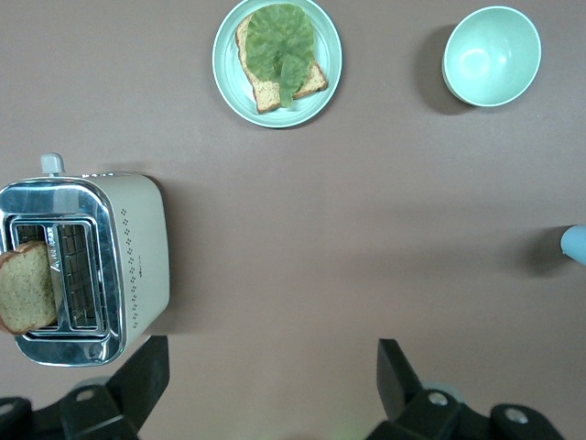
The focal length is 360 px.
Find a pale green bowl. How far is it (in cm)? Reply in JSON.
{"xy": [493, 49], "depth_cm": 53.8}
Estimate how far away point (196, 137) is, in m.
0.588
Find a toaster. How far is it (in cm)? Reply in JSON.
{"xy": [98, 222], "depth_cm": 43.5}
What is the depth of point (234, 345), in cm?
64.9
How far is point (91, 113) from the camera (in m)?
0.587
